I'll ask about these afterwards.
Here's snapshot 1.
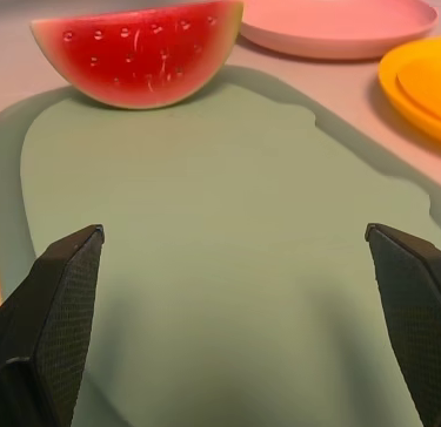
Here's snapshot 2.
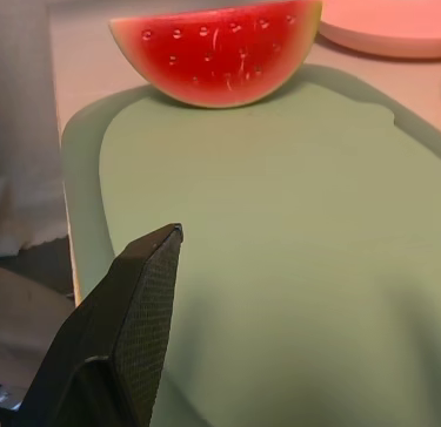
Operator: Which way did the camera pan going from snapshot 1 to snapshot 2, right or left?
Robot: left
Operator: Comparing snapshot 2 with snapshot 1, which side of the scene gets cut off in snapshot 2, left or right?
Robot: right
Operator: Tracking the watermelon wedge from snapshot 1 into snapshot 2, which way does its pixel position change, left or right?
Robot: right
